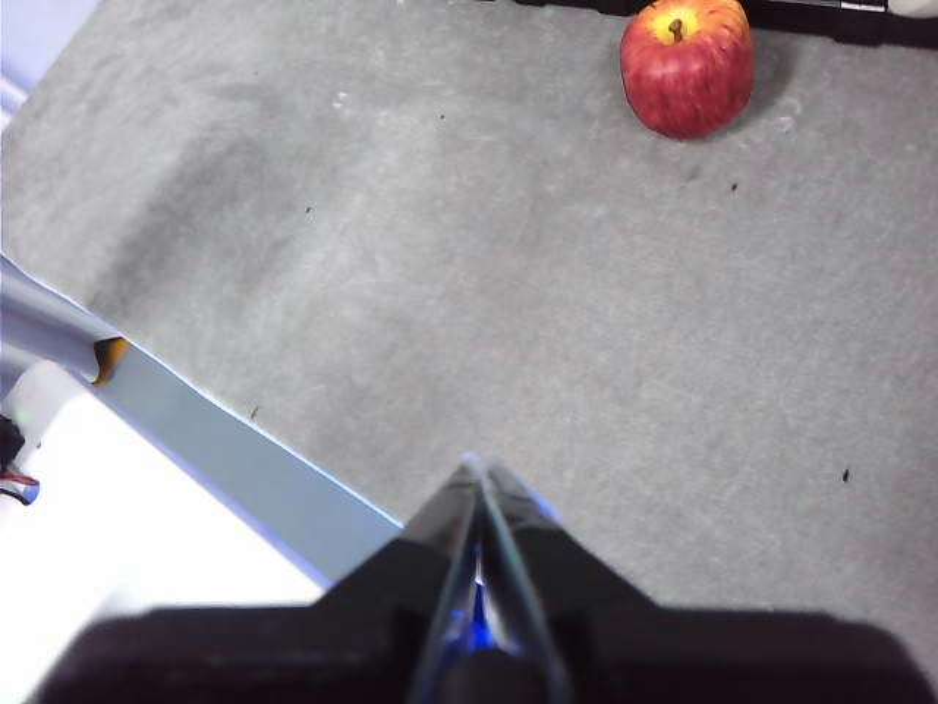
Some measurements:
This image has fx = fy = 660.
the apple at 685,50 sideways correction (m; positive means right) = 0.10
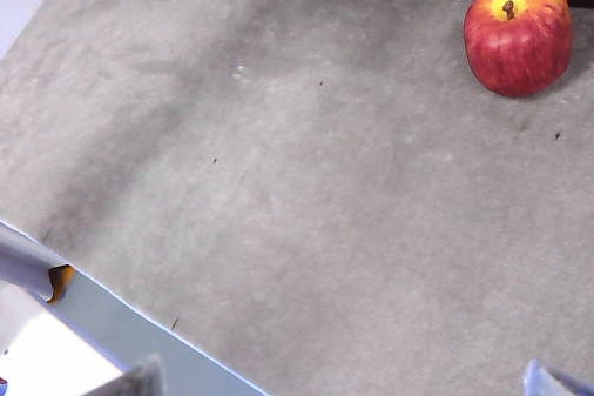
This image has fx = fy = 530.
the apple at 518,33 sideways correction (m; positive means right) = 0.11
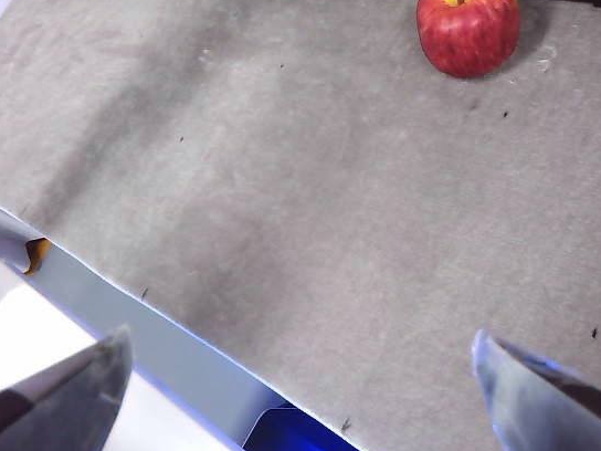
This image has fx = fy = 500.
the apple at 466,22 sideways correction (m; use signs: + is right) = 0.11
